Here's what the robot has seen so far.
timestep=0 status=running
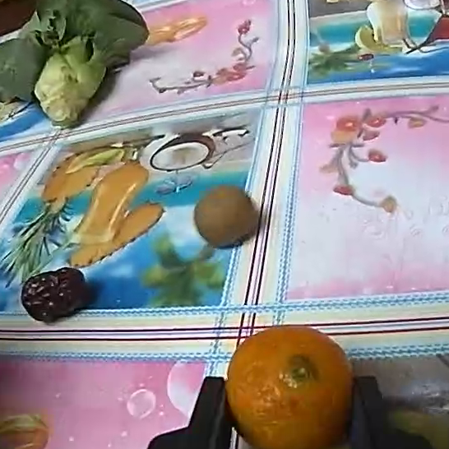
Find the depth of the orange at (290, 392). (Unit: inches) 4.0 inches
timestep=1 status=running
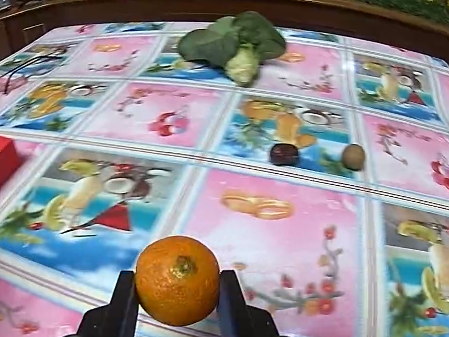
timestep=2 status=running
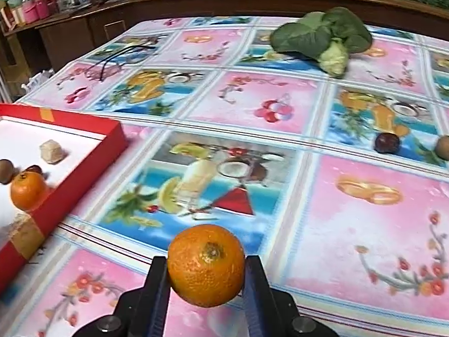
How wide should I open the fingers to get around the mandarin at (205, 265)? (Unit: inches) 1.1 inches
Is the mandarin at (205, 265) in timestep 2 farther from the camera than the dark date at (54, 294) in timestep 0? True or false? false
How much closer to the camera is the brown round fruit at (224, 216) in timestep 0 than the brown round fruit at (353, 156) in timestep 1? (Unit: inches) 3.0 inches
